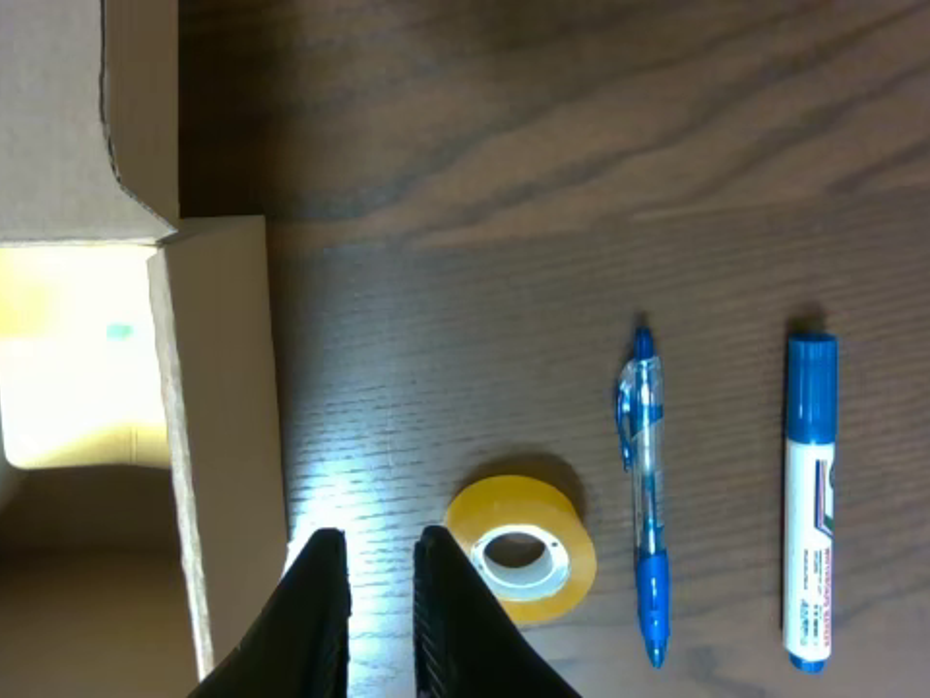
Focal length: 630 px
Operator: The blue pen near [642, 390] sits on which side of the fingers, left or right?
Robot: right
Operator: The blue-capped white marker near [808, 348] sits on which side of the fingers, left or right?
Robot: right
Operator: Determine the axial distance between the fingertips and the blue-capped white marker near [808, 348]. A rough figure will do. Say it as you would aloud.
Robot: one hundred twenty-five millimetres
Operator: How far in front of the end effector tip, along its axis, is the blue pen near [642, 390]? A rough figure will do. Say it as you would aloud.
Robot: one hundred twenty-seven millimetres
